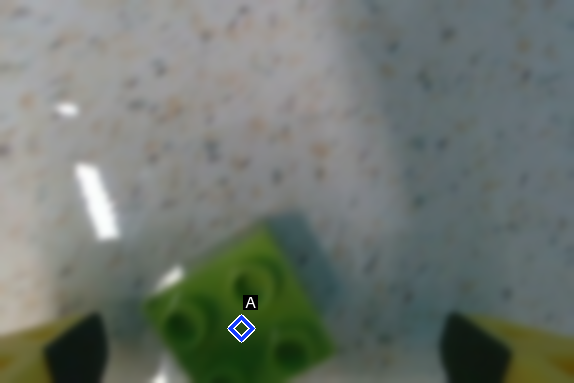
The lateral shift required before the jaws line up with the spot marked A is 0.7 cm to the left.
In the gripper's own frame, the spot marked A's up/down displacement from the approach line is 1.2 cm up.
